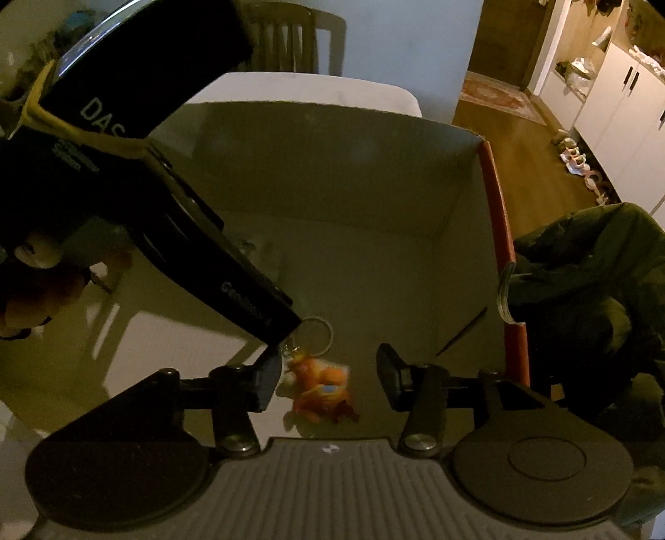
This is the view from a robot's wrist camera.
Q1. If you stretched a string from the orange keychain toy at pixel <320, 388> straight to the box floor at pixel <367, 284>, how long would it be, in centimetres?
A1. about 8.1 cm

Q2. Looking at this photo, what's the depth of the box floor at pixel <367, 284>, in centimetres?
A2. about 21.8 cm

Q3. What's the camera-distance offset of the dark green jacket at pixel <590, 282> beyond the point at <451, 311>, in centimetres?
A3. about 17.1 cm

